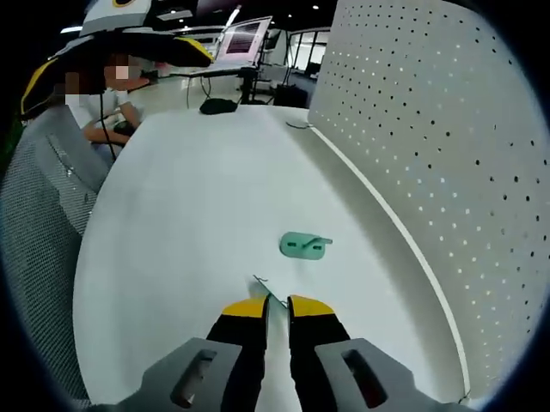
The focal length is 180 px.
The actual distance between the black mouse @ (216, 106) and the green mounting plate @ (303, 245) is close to 409 millimeters.
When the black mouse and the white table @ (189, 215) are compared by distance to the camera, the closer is the white table.
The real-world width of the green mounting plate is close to 25 millimeters.
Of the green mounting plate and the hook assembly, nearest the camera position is the hook assembly.
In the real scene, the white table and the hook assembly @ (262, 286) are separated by 108 millimeters, point to point.
